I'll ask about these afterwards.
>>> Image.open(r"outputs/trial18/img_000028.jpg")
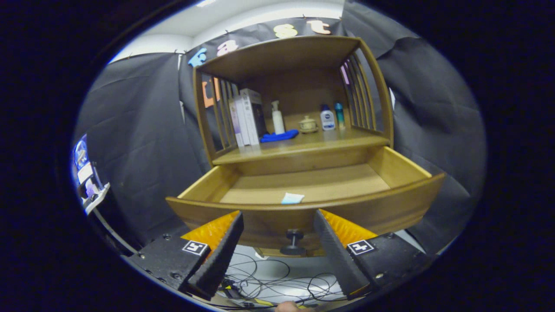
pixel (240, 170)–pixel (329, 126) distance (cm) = 44.5
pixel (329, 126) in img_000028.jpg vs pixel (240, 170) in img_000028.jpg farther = pixel (329, 126) in img_000028.jpg
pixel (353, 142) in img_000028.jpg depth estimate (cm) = 33.8
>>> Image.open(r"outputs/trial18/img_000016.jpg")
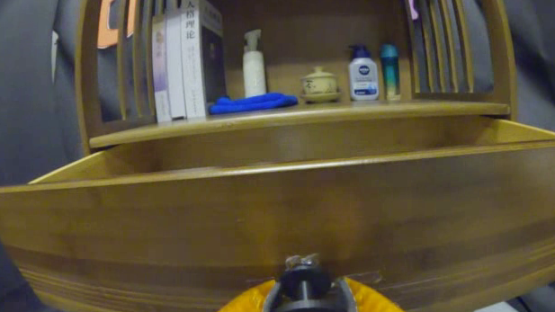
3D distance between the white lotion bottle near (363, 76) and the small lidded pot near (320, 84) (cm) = 10.4
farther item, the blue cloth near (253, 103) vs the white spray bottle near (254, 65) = white spray bottle
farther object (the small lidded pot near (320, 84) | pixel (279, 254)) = small lidded pot near (320, 84)
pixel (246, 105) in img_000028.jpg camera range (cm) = 50.3
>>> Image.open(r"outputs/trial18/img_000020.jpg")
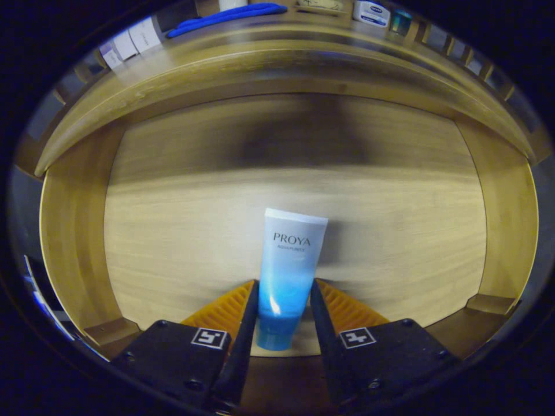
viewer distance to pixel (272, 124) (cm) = 15.7
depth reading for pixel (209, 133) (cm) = 16.0
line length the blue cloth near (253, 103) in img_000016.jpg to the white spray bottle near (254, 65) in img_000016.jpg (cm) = 13.7
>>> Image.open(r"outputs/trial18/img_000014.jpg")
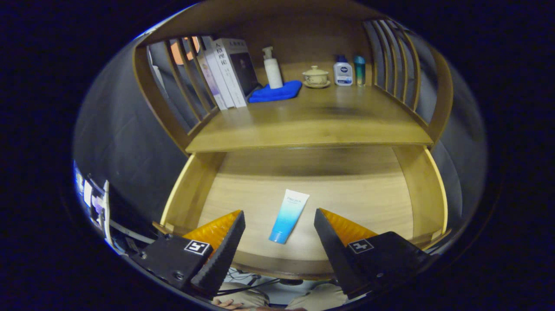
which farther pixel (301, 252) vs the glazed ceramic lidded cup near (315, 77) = glazed ceramic lidded cup near (315, 77)
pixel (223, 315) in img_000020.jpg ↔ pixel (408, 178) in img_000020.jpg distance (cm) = 19.3
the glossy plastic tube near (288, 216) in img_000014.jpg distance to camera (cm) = 23.1
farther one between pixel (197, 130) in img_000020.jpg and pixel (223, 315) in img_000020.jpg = pixel (197, 130) in img_000020.jpg
